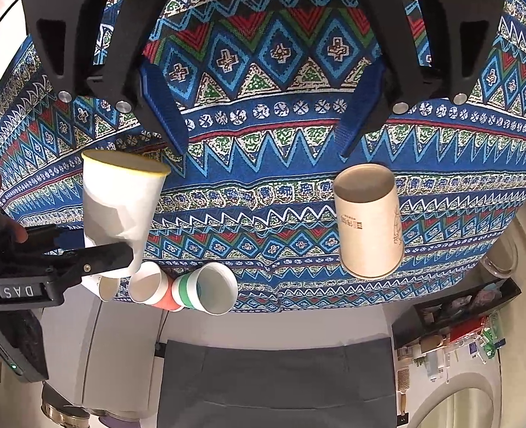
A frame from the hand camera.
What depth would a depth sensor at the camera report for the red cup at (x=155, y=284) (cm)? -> 32.8 centimeters
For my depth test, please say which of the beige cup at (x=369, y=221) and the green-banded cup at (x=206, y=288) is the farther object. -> the green-banded cup
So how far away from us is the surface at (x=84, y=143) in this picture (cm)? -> 16.9 centimeters
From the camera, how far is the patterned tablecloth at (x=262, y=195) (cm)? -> 21.1 centimeters
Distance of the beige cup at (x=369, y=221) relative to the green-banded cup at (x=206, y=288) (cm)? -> 24.3 centimeters
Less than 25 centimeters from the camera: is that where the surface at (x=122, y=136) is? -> yes
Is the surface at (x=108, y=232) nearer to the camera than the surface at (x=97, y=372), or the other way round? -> the surface at (x=108, y=232)
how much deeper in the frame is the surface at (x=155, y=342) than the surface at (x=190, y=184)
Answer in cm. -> 83.2 centimeters
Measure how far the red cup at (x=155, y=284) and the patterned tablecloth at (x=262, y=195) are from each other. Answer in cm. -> 24.6 centimeters
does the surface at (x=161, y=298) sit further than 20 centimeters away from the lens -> yes
